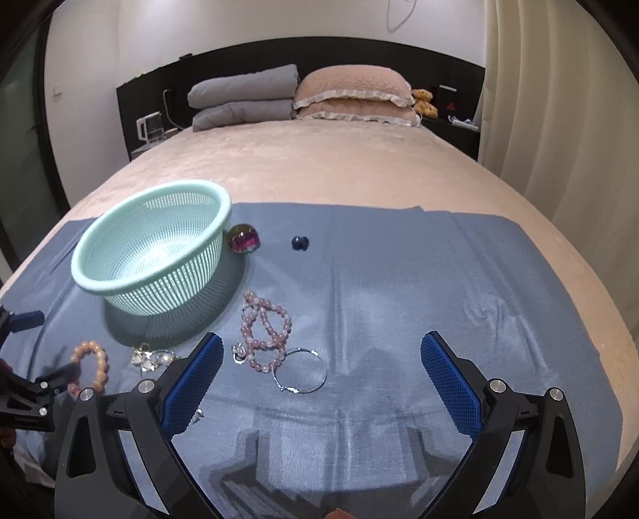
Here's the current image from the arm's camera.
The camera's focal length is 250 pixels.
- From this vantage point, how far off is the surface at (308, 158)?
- 57.1 centimetres
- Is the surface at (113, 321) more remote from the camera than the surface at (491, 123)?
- no
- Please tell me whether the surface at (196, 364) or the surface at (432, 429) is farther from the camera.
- the surface at (432, 429)
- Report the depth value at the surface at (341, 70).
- 105.0 centimetres
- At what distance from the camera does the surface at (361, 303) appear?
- 23.9 centimetres
